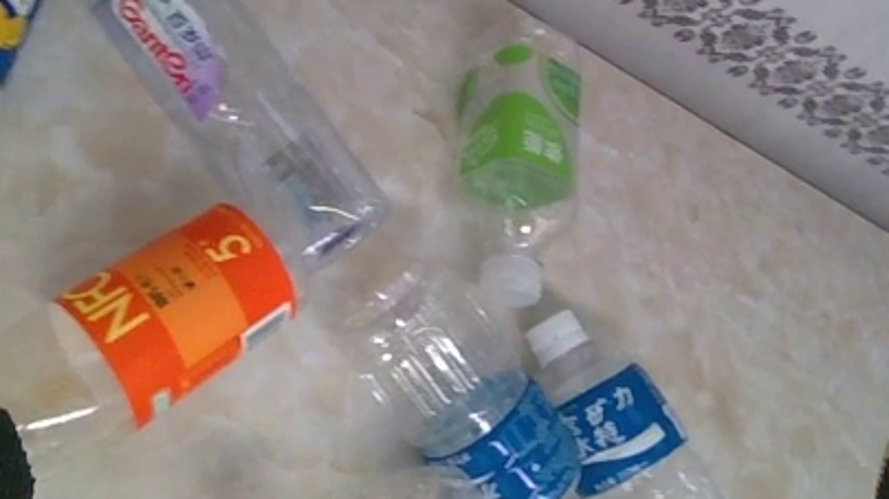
Operator: Compared with panning right, does panning the camera left carry more or less chance of the NFC bottle at (172,308) blocking the middle of the view?
Robot: More.
Operator: To push the NFC bottle at (172,308) toward the green bottle at (520,132), which side of the NFC bottle at (172,308) does my hand go on, right or left, from the camera's view?
Robot: Left.
Operator: Moving the NFC bottle at (172,308) and the green bottle at (520,132) only sideways so that one eclipses the other as seen from the camera, which gets eclipsed, the green bottle at (520,132) or the NFC bottle at (172,308)?
Robot: The green bottle.
